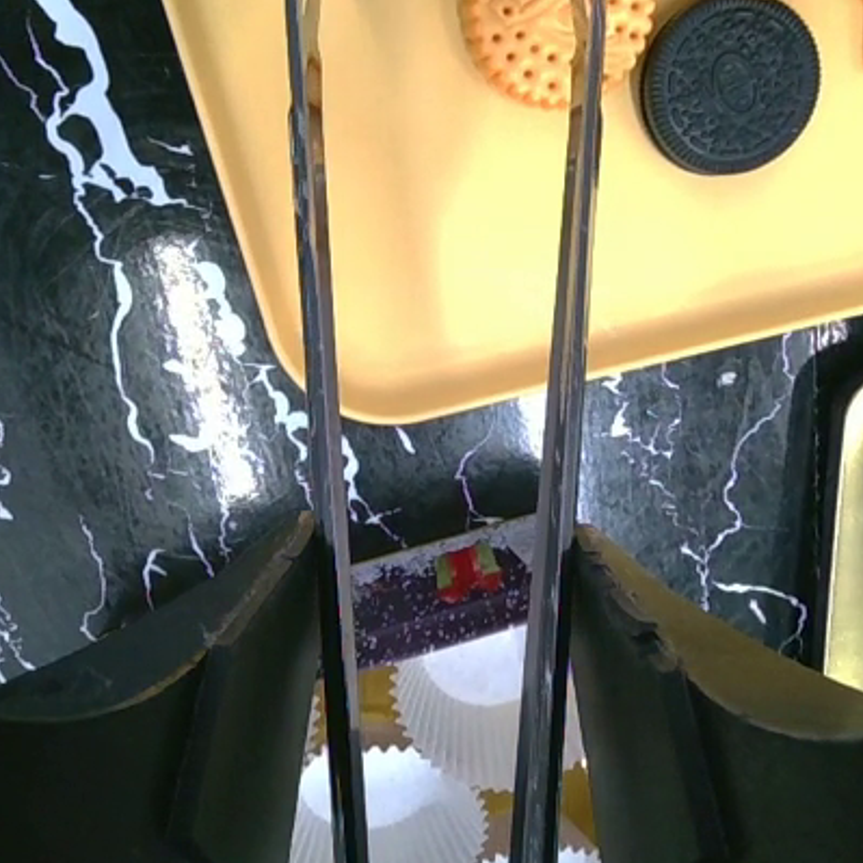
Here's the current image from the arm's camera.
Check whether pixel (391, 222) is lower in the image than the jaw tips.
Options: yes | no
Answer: no
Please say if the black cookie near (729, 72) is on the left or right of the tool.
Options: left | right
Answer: right
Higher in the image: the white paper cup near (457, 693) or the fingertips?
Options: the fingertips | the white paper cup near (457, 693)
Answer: the fingertips
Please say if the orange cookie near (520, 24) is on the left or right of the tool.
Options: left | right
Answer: right
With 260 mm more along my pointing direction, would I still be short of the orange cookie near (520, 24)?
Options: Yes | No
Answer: No
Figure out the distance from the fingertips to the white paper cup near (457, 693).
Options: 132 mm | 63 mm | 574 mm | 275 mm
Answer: 132 mm
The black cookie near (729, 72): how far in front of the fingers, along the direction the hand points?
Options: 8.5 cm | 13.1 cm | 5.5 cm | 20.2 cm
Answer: 13.1 cm
